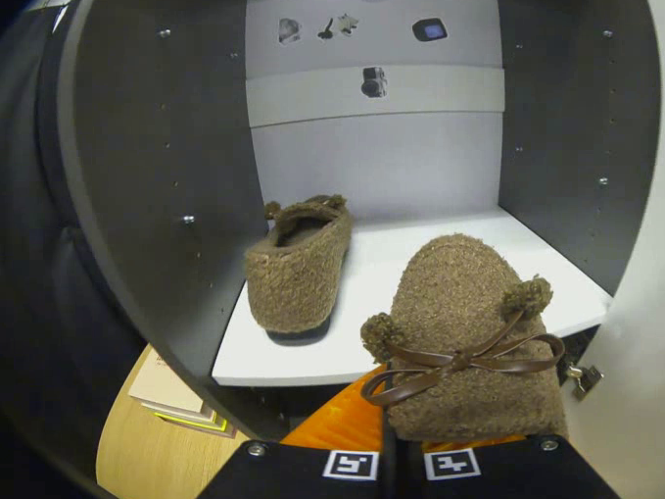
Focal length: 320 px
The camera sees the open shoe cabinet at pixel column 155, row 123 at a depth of 17.4 centimeters.
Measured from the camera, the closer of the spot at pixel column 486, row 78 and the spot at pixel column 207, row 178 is the spot at pixel column 207, row 178.
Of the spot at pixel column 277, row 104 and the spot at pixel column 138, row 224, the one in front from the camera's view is the spot at pixel column 138, row 224.
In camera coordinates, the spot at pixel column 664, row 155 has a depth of 11.3 centimeters.
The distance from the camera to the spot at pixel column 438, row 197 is 42.7 centimeters.
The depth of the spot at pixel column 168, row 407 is 38.8 centimeters.
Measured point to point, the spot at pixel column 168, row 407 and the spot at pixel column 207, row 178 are 39.5 centimeters apart.
